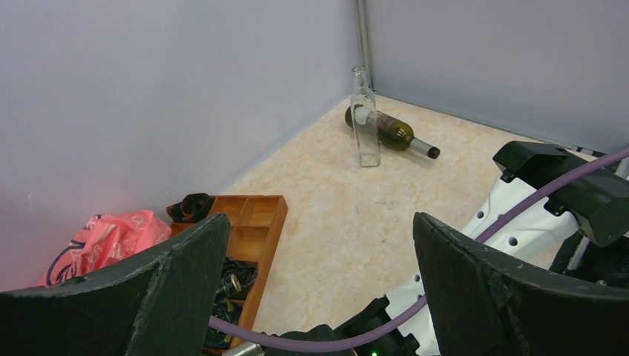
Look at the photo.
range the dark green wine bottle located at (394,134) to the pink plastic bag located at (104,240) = 67.3 cm
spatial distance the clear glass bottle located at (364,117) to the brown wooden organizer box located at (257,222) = 34.8 cm
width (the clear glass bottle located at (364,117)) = 5.8 cm
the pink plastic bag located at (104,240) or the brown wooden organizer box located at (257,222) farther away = The brown wooden organizer box
